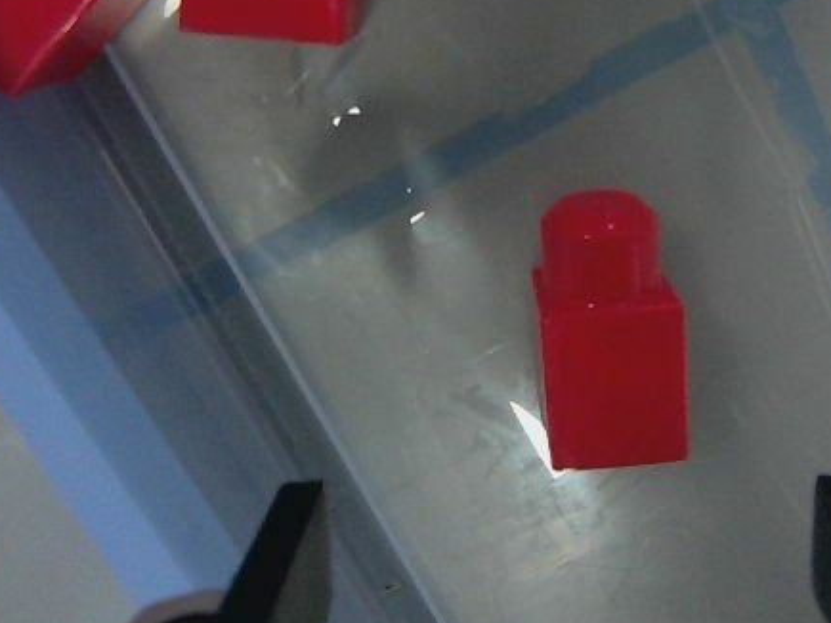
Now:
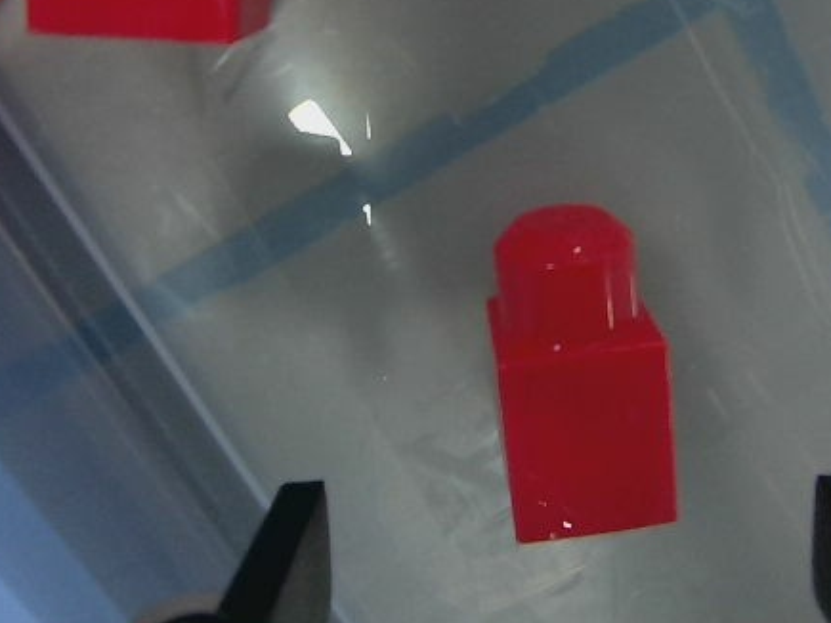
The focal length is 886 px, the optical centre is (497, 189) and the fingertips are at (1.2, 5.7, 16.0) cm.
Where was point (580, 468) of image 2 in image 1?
[607, 408]
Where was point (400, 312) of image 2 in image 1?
[456, 279]
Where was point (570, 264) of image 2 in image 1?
[604, 236]
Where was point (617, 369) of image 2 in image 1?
[642, 326]
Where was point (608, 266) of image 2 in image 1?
[636, 241]
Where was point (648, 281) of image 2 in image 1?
[669, 259]
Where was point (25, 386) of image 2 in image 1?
[147, 326]
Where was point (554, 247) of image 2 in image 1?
[592, 222]
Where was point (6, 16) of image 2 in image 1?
[146, 19]
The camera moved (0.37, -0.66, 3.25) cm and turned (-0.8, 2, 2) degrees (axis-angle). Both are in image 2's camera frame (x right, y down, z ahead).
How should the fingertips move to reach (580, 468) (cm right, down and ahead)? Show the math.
Same point in image 1: (607, 408)
Lens distortion: small
Without the rotation = (607, 408) rotated by (0.8, -2, -2) degrees = (583, 391)
Disparity in y = 391 - 468 = -77 px
Pixels from centre = 391 - 189 = 202 px
Depth = (focal length * move down - pixels from centre * move ahead) / disparity = (886 * (-0.66) - 202 * 3.25) / (-77) = (-584.76 - 656.5) / (-77) = -1241.26 / (-77) = 16.1 cm
Right of the camera = (x - centre x) * depth / focal length = (580 - 497) * 16.1 / 886 = 1.5 cm
Down from the camera = (y - centre y) * depth / focal length = (468 - 189) * 16.1 / 886 = 5.1 cm
Offset = (right, down, depth) - fingertips = (1.5, 5.1, 16.1) - (1.2, 5.7, 16.0) = (0.3, -0.6, 0.1) cm
Between the fingers? yes
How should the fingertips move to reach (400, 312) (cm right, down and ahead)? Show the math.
Same point in image 1: (456, 279)
Lens distortion: small
Without the rotation = (456, 279) rotated by (0.8, -2, -2) degrees = (428, 269)
Disparity in y = 269 - 312 = -43 px
Pixels from centre = 269 - 189 = 80 px
Depth = (focal length * move down - pixels from centre * move ahead) / disparity = (886 * (-0.66) - 80 * 3.25) / (-43) = (-584.76 - 260) / (-43) = -844.76 / (-43) = 19.6 cm
Right of the camera = (x - centre x) * depth / focal length = (400 - 497) * 19.6 / 886 = -2.1 cm
Down from the camera = (y - centre y) * depth / focal length = (312 - 189) * 19.6 / 886 = 2.7 cm
Offset = (right, down, depth) - fingertips = (-2.1, 2.7, 19.6) - (1.2, 5.7, 16.0) = (-3.3, -3.0, 3.6) cm
Between the fingers? no
